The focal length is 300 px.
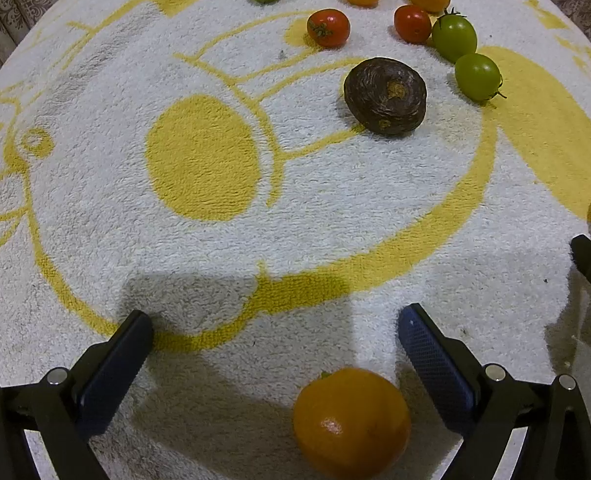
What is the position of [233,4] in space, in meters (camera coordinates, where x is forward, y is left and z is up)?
(0.170, 0.043, 0.174)

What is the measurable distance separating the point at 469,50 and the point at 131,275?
0.22 m

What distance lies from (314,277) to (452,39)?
15.8cm

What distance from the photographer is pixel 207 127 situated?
0.425ft

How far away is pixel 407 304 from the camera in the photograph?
4.17 inches

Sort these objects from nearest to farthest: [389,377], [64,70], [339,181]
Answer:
[389,377] < [339,181] < [64,70]

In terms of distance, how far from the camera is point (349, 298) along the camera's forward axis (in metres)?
0.11

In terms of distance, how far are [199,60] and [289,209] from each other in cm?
11.1

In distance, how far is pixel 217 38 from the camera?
15.4 centimetres

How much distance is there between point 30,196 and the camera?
12.4 centimetres

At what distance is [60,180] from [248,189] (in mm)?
109

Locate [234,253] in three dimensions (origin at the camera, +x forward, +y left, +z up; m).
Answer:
(0.111, 0.023, -0.005)

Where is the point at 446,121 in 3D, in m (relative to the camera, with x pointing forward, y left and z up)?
(0.131, -0.078, 0.059)

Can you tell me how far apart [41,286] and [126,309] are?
57 mm

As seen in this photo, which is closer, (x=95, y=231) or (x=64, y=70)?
(x=95, y=231)

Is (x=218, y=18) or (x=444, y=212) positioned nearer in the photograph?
(x=444, y=212)

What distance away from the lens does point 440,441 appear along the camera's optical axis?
9.2 centimetres

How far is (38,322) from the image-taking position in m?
0.10

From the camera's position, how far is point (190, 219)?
0.378ft

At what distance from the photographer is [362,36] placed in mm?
152

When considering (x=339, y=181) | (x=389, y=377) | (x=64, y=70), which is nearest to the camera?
(x=389, y=377)

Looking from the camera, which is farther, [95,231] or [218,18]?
[218,18]

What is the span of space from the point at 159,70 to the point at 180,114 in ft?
0.15
